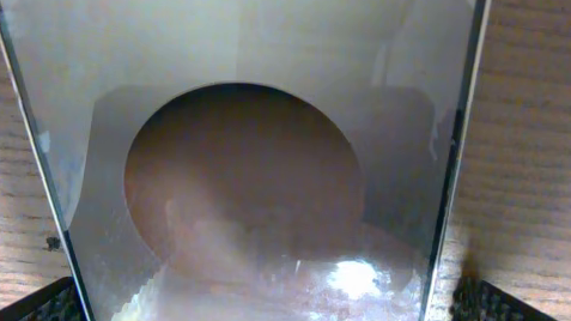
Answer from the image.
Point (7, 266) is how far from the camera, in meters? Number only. 0.095
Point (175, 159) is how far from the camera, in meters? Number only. 0.080
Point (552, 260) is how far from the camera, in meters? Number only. 0.092
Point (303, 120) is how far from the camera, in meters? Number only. 0.077
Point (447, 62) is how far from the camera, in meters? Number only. 0.073
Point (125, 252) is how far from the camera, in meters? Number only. 0.090
